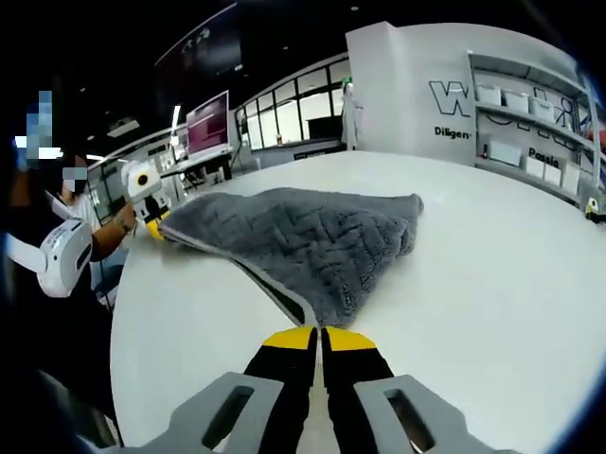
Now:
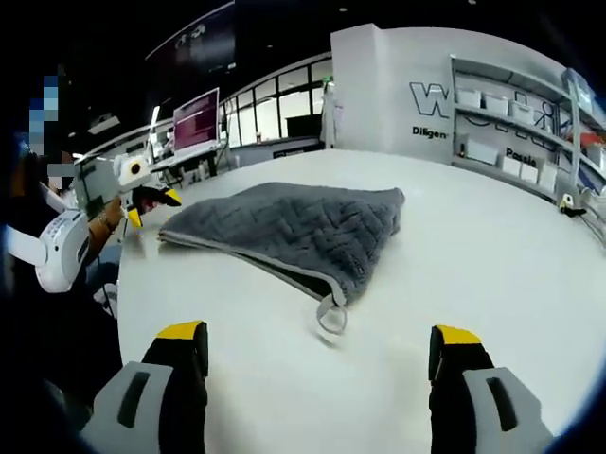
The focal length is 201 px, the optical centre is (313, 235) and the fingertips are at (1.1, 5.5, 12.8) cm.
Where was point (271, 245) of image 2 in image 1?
[267, 255]
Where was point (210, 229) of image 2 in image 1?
[212, 233]
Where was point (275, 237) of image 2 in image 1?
[272, 247]
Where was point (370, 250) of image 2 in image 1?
[365, 275]
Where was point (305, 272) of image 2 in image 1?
[286, 293]
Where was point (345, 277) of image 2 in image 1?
[328, 305]
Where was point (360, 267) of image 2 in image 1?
[348, 295]
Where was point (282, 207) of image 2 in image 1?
[277, 215]
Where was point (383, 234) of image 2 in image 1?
[384, 256]
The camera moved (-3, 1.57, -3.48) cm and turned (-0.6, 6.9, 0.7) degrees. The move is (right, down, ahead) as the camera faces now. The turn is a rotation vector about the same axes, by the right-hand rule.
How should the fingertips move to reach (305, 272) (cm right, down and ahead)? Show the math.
Match in image 1: (286, 293)
Lens distortion: small
With the camera's turn undone = (286, 293) rotated by (0.6, -6.9, -0.7) degrees = (262, 293)
Disparity in x = 262 - 305 = -43 px
Pixels from centre = 262 - 313 = -51 px
Depth = (focal length * move right - pixels from centre * move ahead) / disparity = (201 * (-3) - (-51) * (-3.48)) / (-43) = (-603 - 177.48) / (-43) = -780.48 / (-43) = 18.2 cm
Right of the camera = (x - centre x) * depth / focal length = (305 - 313) * 18.2 / 201 = -0.7 cm
Down from the camera = (y - centre y) * depth / focal length = (272 - 235) * 18.2 / 201 = 3.4 cm
Offset = (right, down, depth) - fingertips = (-0.7, 3.4, 18.2) - (1.1, 5.5, 12.8) = (-1.8, -2.1, 5.4) cm
Between the fingers? no
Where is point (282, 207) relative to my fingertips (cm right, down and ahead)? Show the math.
Match in image 1: (277, 215)
Lens distortion: small
With the camera's turn undone = (277, 215) rotated by (0.6, -6.9, -0.7) degrees = (251, 213)
Disparity in x = 251 - 282 = -31 px
Pixels from centre = 251 - 313 = -62 px
Depth = (focal length * move right - pixels from centre * move ahead) / disparity = (201 * (-3) - (-62) * (-3.48)) / (-31) = (-603 - 215.76) / (-31) = -818.76 / (-31) = 26.4 cm
Right of the camera ≈ -4.2 cm
Down from the camera ≈ -3.8 cm
Offset = (right, down, depth) - fingertips = (-4.2, -3.8, 26.4) - (1.1, 5.5, 12.8) = (-5.3, -9.3, 13.6) cm
Between the fingers? no
